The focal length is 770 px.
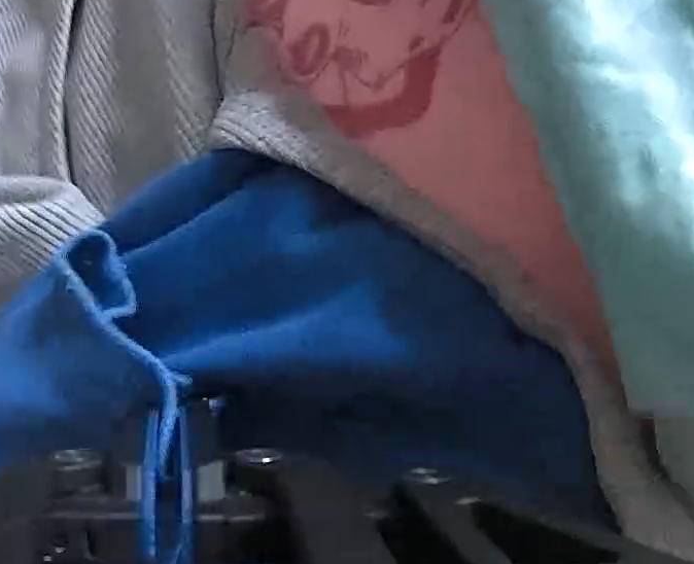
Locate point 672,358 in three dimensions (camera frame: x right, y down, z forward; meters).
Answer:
(0.048, 0.011, 0.105)

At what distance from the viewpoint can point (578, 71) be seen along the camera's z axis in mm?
115

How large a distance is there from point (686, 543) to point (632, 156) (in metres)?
0.064

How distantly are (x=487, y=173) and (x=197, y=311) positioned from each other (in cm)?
7.6

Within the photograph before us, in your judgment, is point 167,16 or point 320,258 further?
point 167,16

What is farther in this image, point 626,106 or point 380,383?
point 380,383

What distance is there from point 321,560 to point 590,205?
0.229ft

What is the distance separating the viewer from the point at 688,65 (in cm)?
10.8

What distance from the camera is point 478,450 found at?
0.474 feet

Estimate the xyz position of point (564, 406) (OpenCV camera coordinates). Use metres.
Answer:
(0.041, 0.023, 0.137)

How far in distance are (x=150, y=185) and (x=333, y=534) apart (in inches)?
5.30

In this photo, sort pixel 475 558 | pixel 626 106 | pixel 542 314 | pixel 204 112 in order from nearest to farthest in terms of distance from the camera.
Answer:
pixel 475 558 < pixel 626 106 < pixel 542 314 < pixel 204 112

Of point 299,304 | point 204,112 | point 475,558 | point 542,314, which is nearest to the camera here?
point 475,558

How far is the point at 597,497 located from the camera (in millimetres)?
128

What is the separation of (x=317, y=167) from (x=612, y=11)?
0.253 feet

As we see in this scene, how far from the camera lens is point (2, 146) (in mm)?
275

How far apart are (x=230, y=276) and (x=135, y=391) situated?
3.7 centimetres

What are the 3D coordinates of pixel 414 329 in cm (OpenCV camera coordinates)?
(1.4, 0.9, 15.2)

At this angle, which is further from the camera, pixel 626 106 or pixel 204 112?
pixel 204 112

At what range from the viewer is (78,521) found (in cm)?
8.8

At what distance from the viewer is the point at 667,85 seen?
10.8cm

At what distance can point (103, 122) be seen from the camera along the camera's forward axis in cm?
23.1

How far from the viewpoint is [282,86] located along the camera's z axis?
19.1cm
